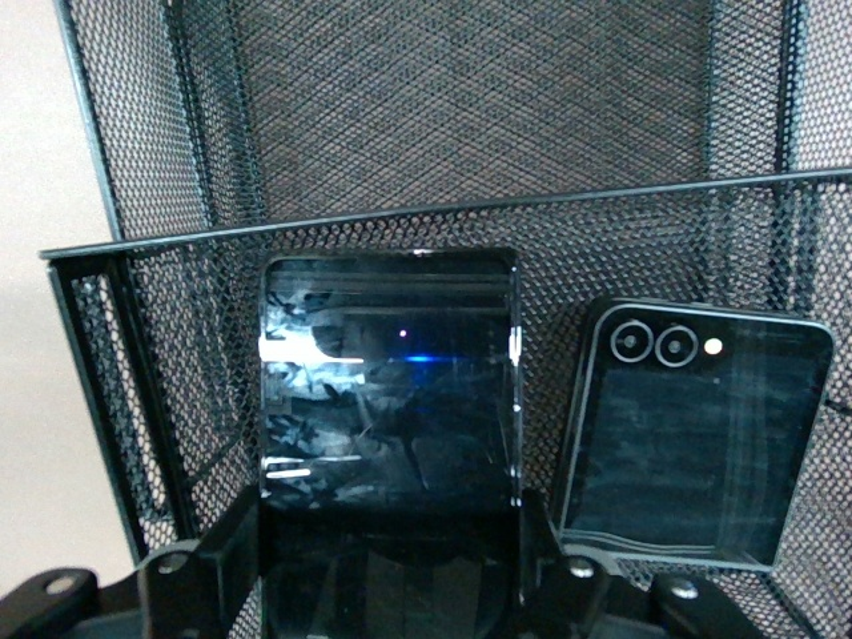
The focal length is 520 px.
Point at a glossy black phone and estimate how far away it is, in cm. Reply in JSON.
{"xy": [390, 400], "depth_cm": 13.4}
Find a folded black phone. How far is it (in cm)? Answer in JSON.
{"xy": [692, 454], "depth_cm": 15.3}
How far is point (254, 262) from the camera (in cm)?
21.0
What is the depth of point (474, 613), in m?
0.132
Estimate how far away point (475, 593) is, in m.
0.132
